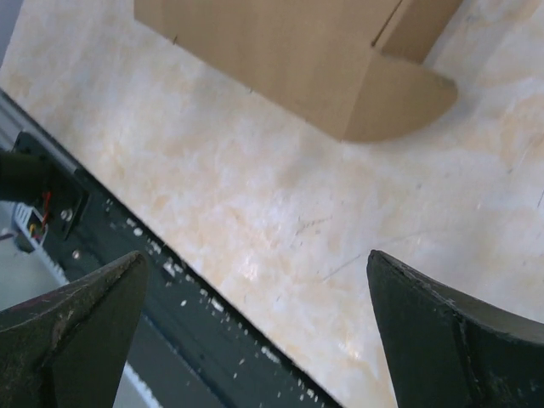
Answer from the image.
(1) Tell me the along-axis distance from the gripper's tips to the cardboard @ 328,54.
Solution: 12.9 cm
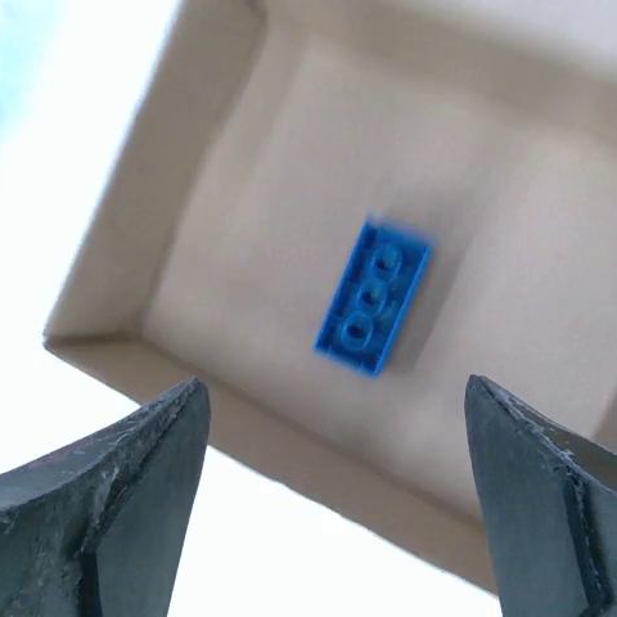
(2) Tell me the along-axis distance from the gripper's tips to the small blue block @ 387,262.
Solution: 9.9 cm
